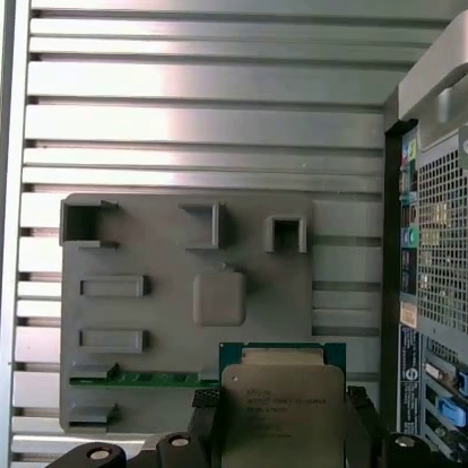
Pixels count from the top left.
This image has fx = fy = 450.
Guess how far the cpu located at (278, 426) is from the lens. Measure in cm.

around 15.2 centimeters

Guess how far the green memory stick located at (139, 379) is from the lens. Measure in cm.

around 37.2 centimeters

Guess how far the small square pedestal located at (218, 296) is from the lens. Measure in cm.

around 25.1 centimeters

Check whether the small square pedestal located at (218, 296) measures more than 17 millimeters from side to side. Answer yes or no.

yes

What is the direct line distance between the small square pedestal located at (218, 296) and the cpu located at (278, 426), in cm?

around 10.7 centimeters

